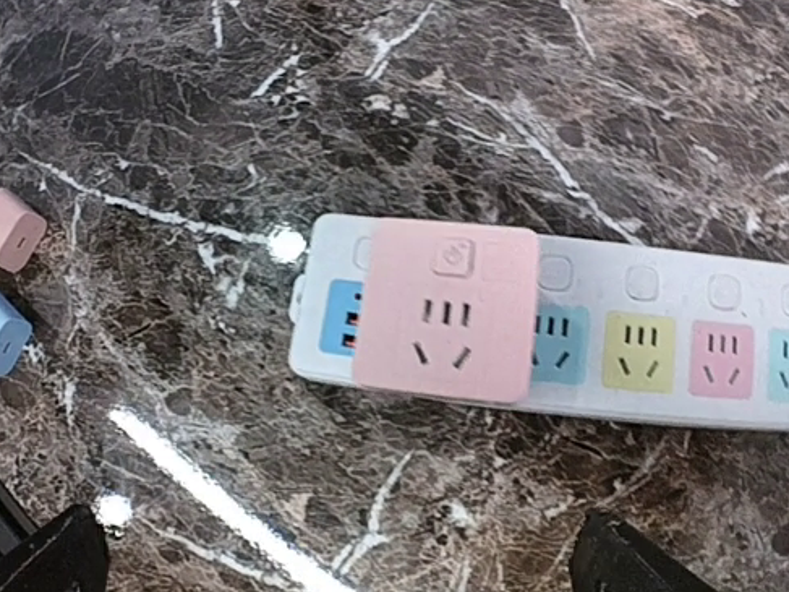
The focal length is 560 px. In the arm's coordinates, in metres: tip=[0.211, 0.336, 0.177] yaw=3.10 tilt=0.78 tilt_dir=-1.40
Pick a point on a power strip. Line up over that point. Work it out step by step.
Power strip: pixel (652, 336)
Going straight down, the gripper lands at: (414, 481)
Gap right in the image ≈ 0.111 m
Gap up in the image ≈ 0.058 m
Image right, in the arm's axes = (cos(yaw), sin(yaw)) = (cos(3.10), sin(3.10)) = (-0.999, 0.042)
Image up, in the arm's axes = (-sin(yaw), cos(yaw)) = (-0.042, -0.999)
Move = gap right * image right + gap up * image up = 0.111 * (-0.999, 0.042) + 0.058 * (-0.042, -0.999) = (-0.113, -0.053) m
New position = tip + move = (0.211, 0.336) + (-0.113, -0.053) = (0.098, 0.283) m
Distance to move = sqrt((-0.113)^2 + (-0.053)^2) = 0.125 m
Lined up already (within 0.02 m)? 0.125 >= 0.02, so no
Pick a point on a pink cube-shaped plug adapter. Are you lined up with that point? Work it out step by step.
Pink cube-shaped plug adapter: pixel (7, 231)
Going straight down, the gripper lands at: (414, 481)
Gap right in the image ≈ -0.250 m
Gap up in the image ≈ 0.140 m
Image right, in the arm's axes = (cos(yaw), sin(yaw)) = (cos(3.10), sin(3.10)) = (-0.999, 0.042)
Image up, in the arm's axes = (-sin(yaw), cos(yaw)) = (-0.042, -0.999)
Move = gap right * image right + gap up * image up = -0.250 * (-0.999, 0.042) + 0.140 * (-0.042, -0.999) = (0.244, -0.150) m
New position = tip + move = (0.211, 0.336) + (0.244, -0.150) = (0.455, 0.186) m
Distance to move = sqrt(0.244^2 + (-0.150)^2) = 0.286 m
Lined up (within 0.02 m)? 0.286 >= 0.02, so no
